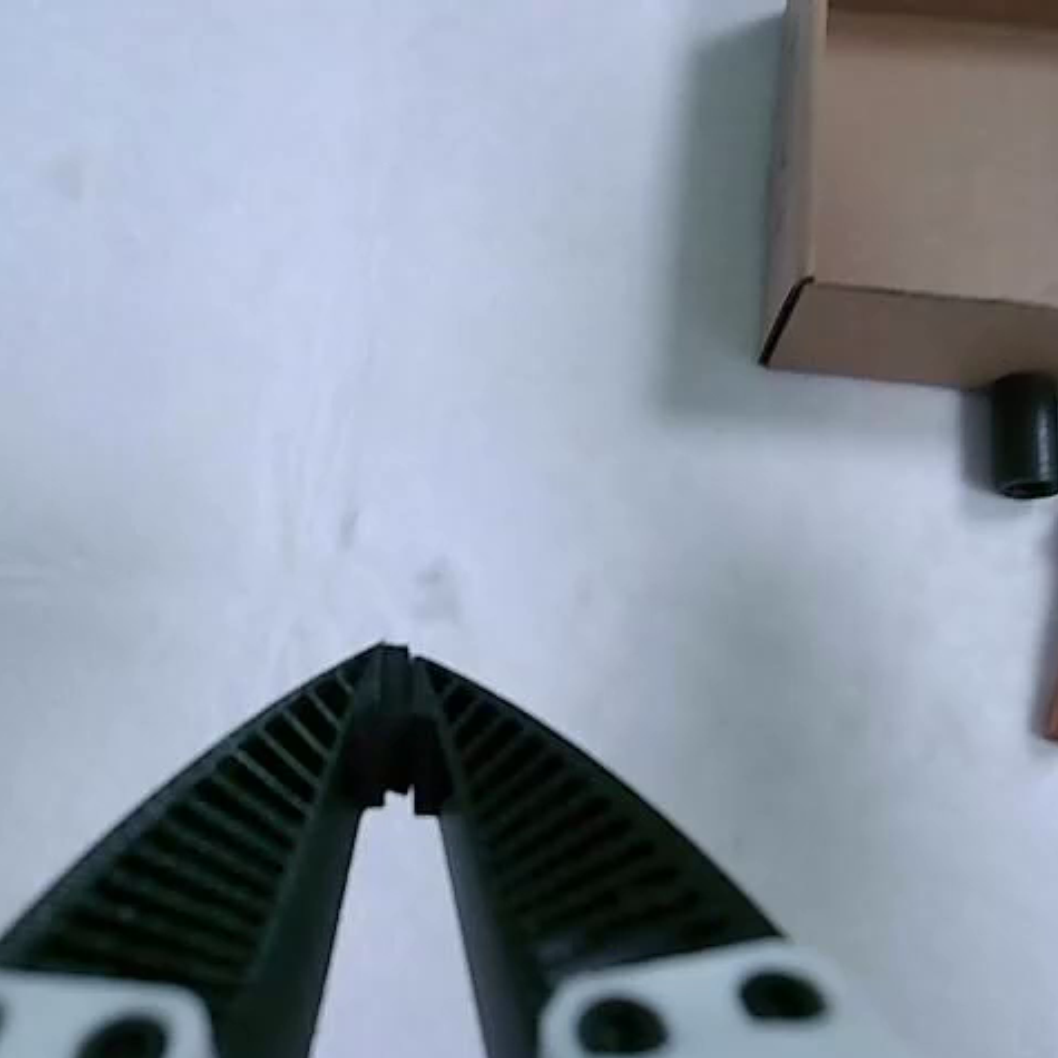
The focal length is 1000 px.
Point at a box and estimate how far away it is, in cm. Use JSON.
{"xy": [952, 339], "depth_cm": 28.2}
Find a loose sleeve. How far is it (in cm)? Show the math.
Pixel: (1023, 435)
Endpoints: (1024, 373), (1024, 500)
Span in the image = 500 - 373 = 127 px
Actual span ≈ 3.7 cm
Distance from the camera = focal length · actual span / span in the image = 1000 · 3.7 / 127 = 29.1 cm
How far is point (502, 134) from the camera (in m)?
0.353
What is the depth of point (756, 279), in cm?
32.6
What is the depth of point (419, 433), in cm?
31.5
